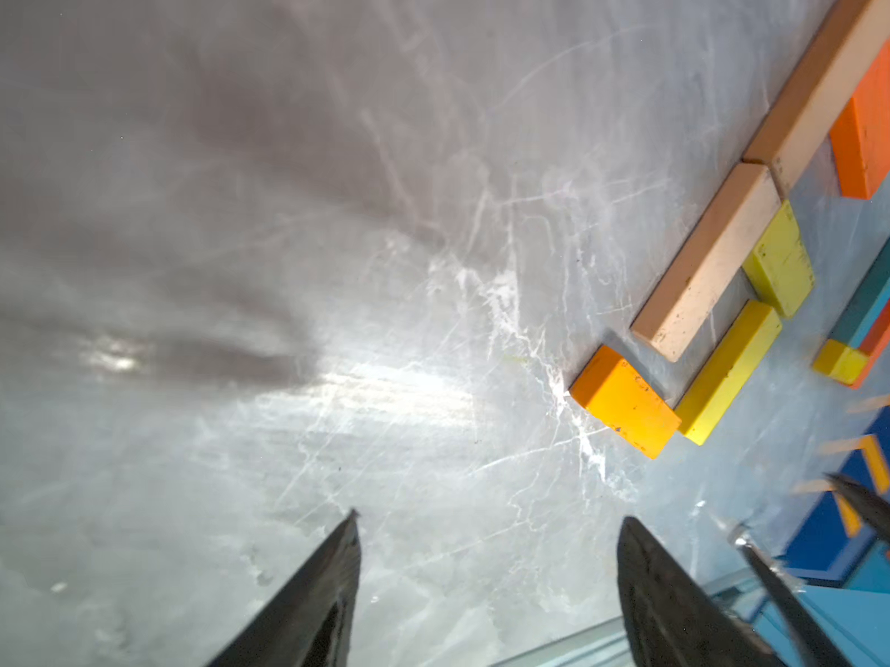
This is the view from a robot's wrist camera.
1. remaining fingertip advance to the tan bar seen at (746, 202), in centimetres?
11.0 cm
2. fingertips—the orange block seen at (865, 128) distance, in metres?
0.264 m
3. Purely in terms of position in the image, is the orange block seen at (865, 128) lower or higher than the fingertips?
higher
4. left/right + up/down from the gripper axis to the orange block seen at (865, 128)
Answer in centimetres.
right 19.5 cm / up 8.7 cm
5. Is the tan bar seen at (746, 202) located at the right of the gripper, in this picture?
yes
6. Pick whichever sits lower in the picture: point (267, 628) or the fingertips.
point (267, 628)
